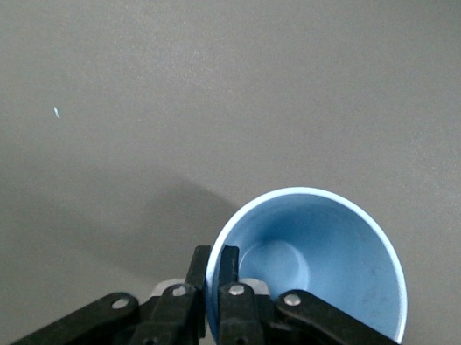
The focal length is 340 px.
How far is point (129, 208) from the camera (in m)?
0.262
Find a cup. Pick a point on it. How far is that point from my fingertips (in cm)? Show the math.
Where the fingertips would meet: pixel (217, 281), depth ≈ 16.4 cm
Cup: pixel (304, 238), depth ≈ 19.9 cm
Ahead = object depth - fingertip depth = 19.9 - 16.4 = 3.5 cm
Right of the fingertips ≈ 4.9 cm
Down from the fingertips ≈ -1.2 cm
Straight-line distance = sqrt(ahead^2 + right^2 + down^2) = sqrt(3.5^2 + 4.9^2 + (-1.2)^2) = 6.1 cm
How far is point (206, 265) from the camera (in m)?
0.143
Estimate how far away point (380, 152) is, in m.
0.259
